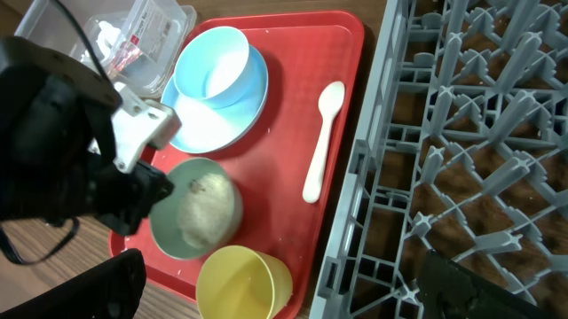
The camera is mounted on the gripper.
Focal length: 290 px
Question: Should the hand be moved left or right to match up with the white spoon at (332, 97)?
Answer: right

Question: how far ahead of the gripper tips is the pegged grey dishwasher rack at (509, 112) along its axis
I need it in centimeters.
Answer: about 14.9 centimeters

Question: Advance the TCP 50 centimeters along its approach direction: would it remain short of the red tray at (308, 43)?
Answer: no

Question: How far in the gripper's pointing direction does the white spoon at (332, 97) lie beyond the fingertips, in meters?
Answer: about 0.283 meters

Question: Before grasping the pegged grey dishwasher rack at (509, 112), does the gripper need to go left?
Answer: no

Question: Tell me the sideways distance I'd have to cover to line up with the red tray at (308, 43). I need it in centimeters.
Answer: right 3.5 centimeters

